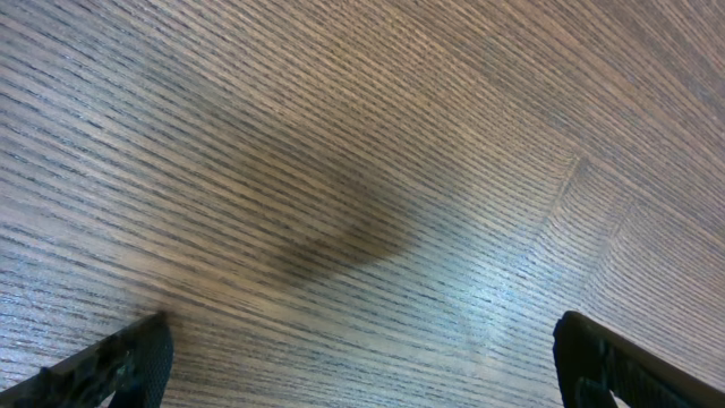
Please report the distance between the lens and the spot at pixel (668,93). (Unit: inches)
~5.8 inches
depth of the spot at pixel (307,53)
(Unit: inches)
~3.9 inches
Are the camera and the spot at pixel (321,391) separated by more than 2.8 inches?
yes
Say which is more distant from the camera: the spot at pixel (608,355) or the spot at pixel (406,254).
the spot at pixel (406,254)
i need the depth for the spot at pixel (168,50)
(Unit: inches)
~3.5 inches
